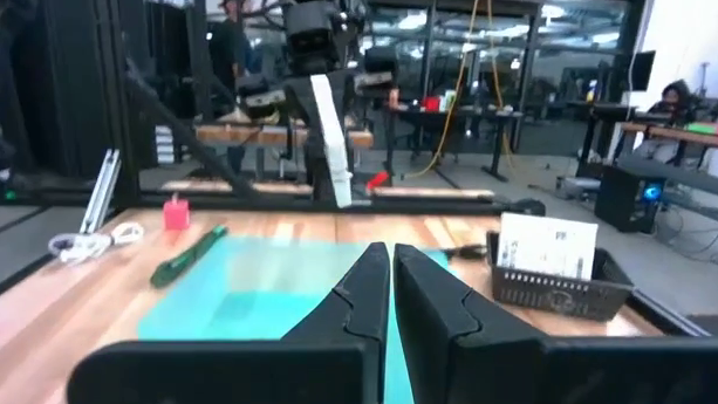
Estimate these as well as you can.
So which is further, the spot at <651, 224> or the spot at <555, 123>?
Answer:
the spot at <555, 123>
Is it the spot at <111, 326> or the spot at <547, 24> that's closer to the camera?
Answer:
the spot at <111, 326>
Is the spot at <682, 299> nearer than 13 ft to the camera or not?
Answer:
yes
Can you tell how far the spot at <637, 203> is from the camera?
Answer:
roughly 9.8 ft
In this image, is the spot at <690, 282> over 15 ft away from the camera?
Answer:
no
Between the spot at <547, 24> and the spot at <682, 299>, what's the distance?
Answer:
roughly 11.6 ft
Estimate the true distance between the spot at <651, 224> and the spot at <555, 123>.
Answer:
roughly 6.6 ft
